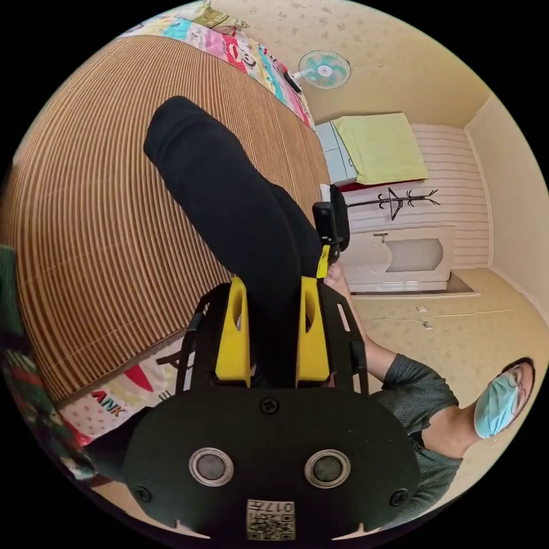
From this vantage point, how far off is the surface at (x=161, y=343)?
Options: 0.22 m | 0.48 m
0.22 m
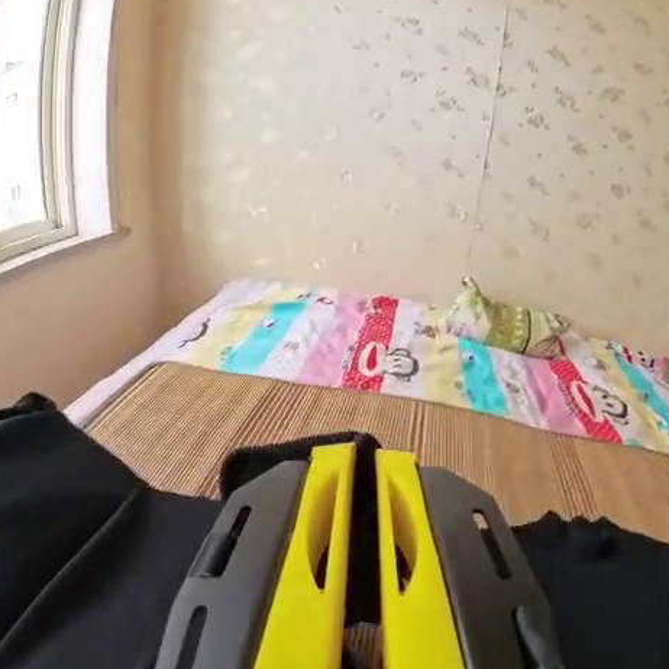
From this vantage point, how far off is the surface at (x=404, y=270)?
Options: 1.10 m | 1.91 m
1.91 m
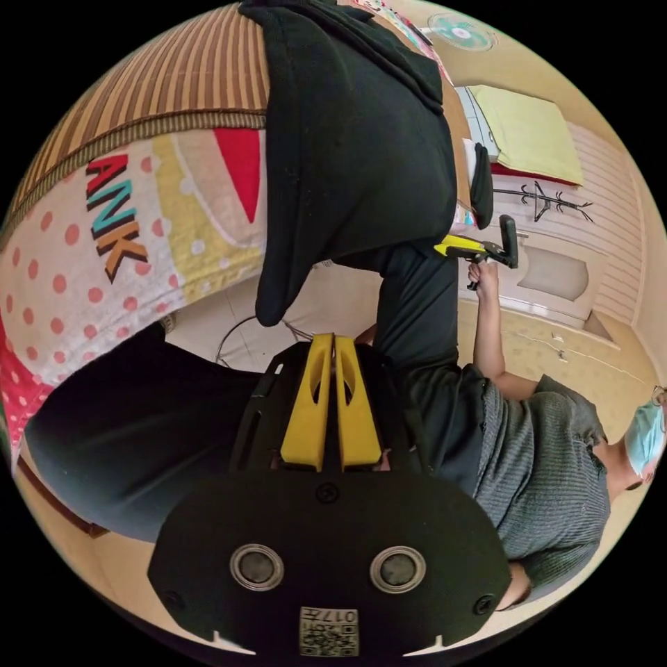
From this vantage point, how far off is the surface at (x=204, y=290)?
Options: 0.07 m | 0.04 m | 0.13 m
0.13 m
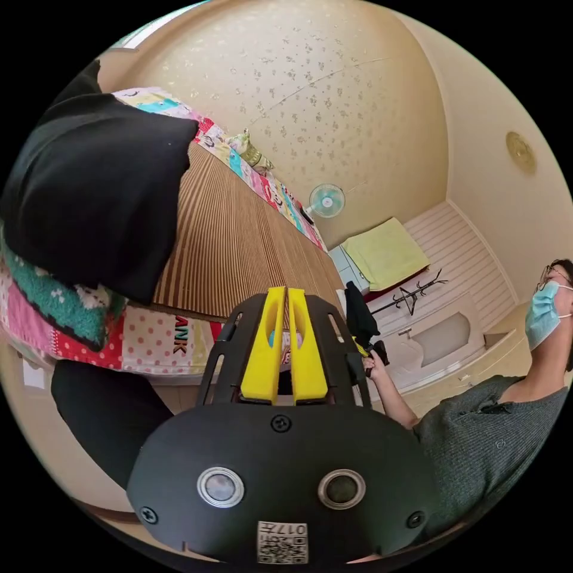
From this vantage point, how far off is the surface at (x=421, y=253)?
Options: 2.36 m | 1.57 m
2.36 m
